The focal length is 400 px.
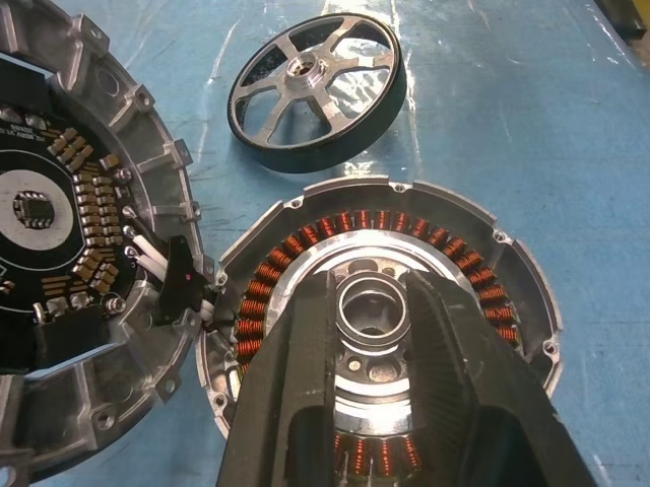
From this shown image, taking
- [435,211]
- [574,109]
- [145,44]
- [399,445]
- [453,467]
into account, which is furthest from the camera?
[145,44]

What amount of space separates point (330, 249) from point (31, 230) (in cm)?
7.5

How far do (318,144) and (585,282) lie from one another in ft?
0.360

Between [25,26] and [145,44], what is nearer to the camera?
[25,26]

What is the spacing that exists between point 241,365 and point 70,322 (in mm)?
45

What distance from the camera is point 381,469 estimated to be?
0.089m

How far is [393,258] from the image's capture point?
11.9 cm

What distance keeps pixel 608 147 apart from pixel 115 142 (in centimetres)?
19.5

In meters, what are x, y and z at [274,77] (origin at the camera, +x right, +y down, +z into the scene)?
(-0.024, -0.078, 0.181)

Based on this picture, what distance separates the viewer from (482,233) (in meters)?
0.120

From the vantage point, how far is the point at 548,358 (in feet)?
0.316

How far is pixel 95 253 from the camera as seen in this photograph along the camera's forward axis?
8.4 cm

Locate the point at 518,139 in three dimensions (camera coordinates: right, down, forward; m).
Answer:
(0.088, -0.050, 0.182)

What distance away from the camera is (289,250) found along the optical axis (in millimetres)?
126

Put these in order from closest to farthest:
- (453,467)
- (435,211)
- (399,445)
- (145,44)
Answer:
(453,467)
(399,445)
(435,211)
(145,44)

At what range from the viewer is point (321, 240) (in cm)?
12.7

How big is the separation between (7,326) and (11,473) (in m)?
0.023

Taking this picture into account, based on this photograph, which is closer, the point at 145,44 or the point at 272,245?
the point at 272,245

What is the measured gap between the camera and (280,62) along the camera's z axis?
192 mm

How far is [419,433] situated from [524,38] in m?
0.235

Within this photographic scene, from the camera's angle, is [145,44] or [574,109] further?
[145,44]

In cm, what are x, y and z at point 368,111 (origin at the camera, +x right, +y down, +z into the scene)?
(1.6, -5.3, 15.6)

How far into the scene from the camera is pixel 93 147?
9.2cm
